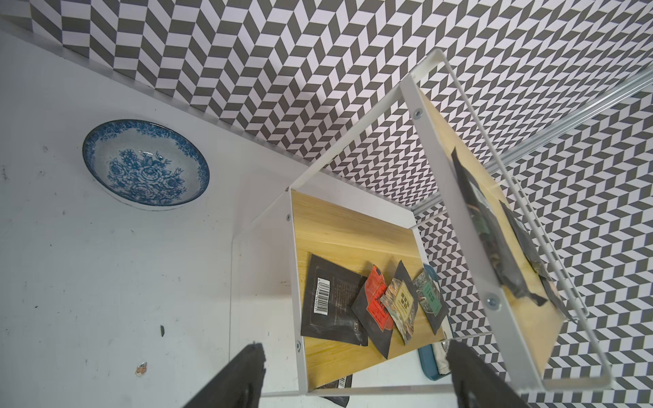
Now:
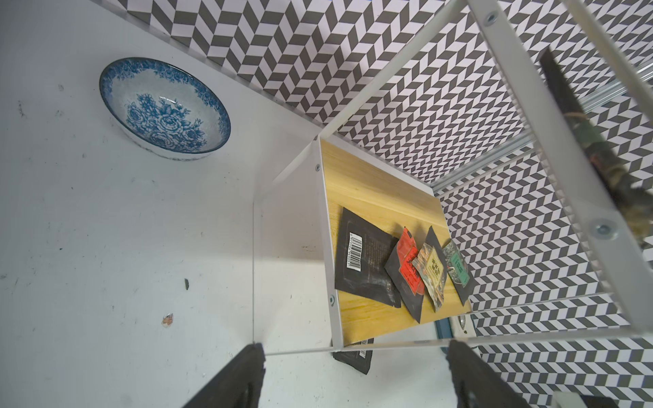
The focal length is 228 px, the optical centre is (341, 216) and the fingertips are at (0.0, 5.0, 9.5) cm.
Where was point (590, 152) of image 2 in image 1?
[481, 239]
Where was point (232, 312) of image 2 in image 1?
[207, 355]
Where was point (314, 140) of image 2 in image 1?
[286, 191]
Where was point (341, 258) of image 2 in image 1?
[309, 304]
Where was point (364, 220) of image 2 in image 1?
[332, 263]
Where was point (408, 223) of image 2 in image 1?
[378, 260]
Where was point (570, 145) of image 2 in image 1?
[471, 231]
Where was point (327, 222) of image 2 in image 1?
[296, 270]
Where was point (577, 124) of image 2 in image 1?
[472, 215]
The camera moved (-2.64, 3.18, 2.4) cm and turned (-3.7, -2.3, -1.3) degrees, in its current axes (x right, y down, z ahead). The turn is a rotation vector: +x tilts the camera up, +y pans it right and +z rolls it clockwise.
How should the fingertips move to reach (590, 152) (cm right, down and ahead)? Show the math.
Match in image 1: (481, 239)
Lens distortion: small
Corrected for the turn = (481, 239) rotated by (3.7, 2.3, 1.3) degrees = (493, 228)
Parallax in x = 493 - 590 = -97 px
Pixels from centre = 493 - 341 = 152 px
Depth = (focal length * move right - pixels from centre * move ahead) / parallax = (228 * (-2.64) - 152 * 2.4) / (-97) = (-601.92 - 364.8) / (-97) = -966.72 / (-97) = 10.0 cm
Right of the camera = (x - centre x) * depth / focal length = (590 - 341) * 10.0 / 228 = 10.9 cm
Down from the camera = (y - centre y) * depth / focal length = (152 - 216) * 10.0 / 228 = -2.8 cm
From the fingertips = (right, down, depth) - fingertips = (10.9, -2.8, 10.0) - (0.0, 5.0, 9.5) = (10.9, -7.8, 0.5) cm
Would the fingertips close on that exact spot? no
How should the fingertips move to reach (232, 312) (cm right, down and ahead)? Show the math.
Match in image 1: (207, 355)
Lens distortion: small, but non-square pixels can throw off triangulation
Depth by eye: about 28.8 cm
Right of the camera: about -13.9 cm
Down from the camera: about 11.4 cm
From the fingertips = (right, down, depth) - fingertips = (-13.9, 11.4, 28.8) - (0.0, 5.0, 9.5) = (-13.9, 6.4, 19.3) cm
Would the fingertips close on that exact spot? no
